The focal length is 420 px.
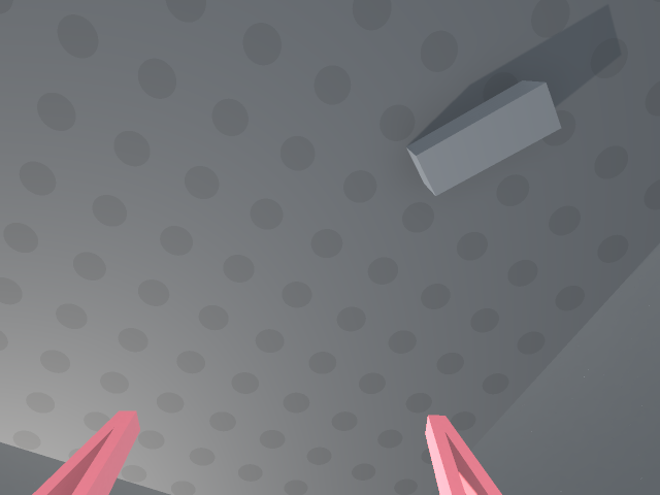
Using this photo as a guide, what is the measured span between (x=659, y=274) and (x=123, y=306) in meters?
1.472

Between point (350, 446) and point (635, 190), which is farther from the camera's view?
point (350, 446)

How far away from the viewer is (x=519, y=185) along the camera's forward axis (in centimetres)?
36.0

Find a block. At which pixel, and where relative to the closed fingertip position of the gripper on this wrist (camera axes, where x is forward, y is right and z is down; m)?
(485, 135), offset (0.205, 0.124, -0.124)

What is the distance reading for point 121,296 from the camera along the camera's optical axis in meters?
0.389

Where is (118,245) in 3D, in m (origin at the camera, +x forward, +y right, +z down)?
(0.369, -0.186, -0.001)

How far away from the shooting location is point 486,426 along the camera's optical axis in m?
0.472

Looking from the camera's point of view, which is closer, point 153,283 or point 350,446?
point 153,283

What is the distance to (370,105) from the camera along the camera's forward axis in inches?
12.98

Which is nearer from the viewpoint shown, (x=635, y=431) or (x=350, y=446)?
(x=350, y=446)

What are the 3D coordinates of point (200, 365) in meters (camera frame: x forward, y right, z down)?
(0.424, -0.130, 0.119)

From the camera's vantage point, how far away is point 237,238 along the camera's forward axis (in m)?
0.370

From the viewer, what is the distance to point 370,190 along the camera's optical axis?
0.357 meters

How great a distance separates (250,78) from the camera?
31.9 cm

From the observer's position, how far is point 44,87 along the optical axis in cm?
31.6

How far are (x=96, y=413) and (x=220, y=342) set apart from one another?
6.41 inches

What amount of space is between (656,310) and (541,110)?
1.373m

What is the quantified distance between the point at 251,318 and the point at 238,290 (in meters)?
0.032
